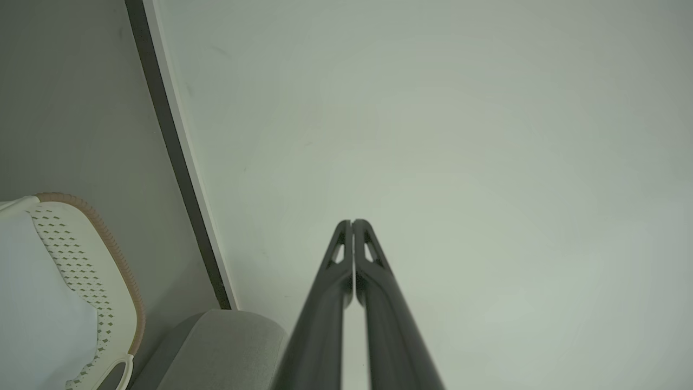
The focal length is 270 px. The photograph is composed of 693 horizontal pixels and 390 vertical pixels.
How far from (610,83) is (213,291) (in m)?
1.272

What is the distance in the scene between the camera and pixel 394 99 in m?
0.606

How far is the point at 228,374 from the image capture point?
551mm

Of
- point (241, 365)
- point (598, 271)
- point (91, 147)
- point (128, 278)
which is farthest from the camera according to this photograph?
point (598, 271)

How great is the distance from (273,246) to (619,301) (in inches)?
47.69

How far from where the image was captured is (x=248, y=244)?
82.8cm

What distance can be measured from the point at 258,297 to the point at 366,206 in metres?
0.534

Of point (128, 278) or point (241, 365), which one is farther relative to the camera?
point (241, 365)

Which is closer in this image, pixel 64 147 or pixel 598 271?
pixel 64 147

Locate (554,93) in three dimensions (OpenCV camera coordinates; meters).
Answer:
(0.475, -0.257, 0.583)

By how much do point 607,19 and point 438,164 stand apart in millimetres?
450

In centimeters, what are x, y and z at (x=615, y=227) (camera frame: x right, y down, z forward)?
(79.0, 6.3, 73.8)

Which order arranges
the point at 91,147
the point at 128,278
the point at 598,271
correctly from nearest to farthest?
the point at 128,278 < the point at 91,147 < the point at 598,271

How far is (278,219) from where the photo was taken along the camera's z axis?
77.8 centimetres

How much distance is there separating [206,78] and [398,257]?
706 millimetres

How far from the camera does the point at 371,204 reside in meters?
0.742

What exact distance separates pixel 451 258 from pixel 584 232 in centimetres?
38.8

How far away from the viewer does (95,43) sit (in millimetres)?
472

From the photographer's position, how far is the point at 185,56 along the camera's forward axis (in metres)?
0.578

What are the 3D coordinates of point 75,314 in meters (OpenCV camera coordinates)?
(-0.435, 0.174, 0.398)

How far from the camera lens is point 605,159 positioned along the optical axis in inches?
25.43

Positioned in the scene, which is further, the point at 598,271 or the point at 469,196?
the point at 598,271

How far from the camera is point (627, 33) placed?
20.30 inches
